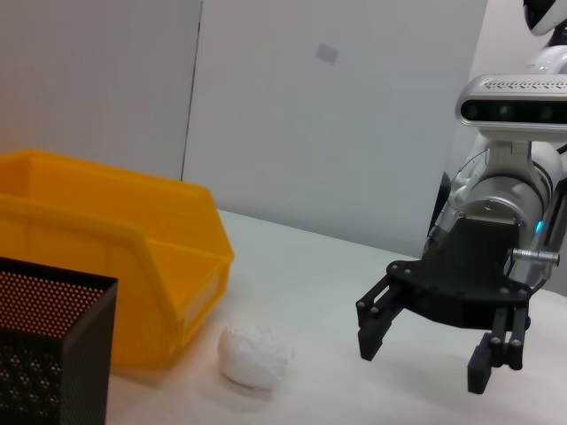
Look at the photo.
Find the depth of pixel (186, 173). [centimetres] about 88.8 centimetres
Which of these two is further from the camera: the paper ball at (253, 353), the pen holder at (43, 353)? the paper ball
Work out which of pixel (275, 82) and the trash can at (115, 257) is closer to the camera. the trash can at (115, 257)
Say whether pixel (235, 221) is located less than 35 centimetres from the camera that shot this. (yes/no) no
How far does the camera sit from pixel (30, 104)? [centimetres] about 51.9 centimetres
